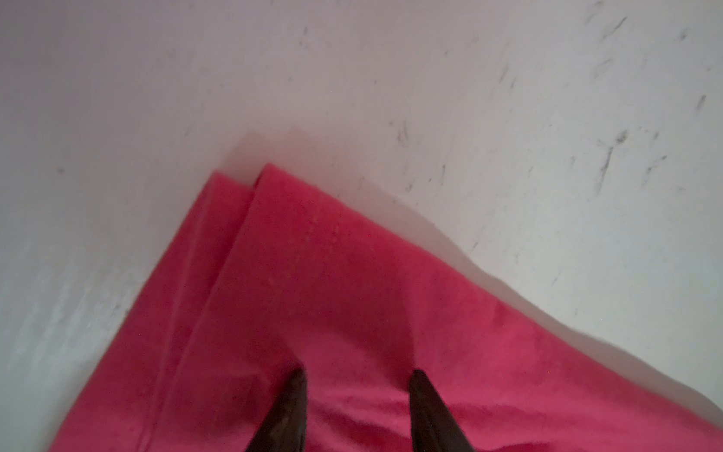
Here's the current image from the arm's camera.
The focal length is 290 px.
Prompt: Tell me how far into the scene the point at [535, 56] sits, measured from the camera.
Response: 9.5 centimetres

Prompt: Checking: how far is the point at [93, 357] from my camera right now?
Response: 7.8 centimetres

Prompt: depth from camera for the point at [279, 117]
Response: 7.7 centimetres

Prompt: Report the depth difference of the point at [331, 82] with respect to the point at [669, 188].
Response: -4.9 centimetres

